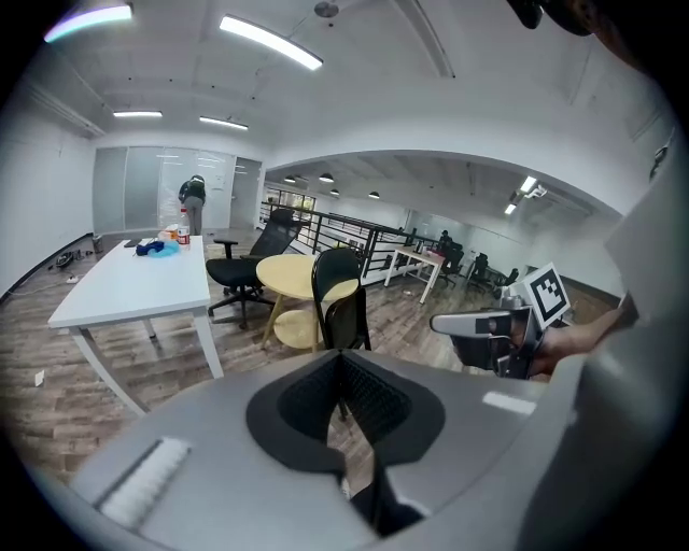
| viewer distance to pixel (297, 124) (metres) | 3.45 |
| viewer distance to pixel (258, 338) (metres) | 1.23 |
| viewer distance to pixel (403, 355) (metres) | 1.37 |
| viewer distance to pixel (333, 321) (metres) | 0.70 |
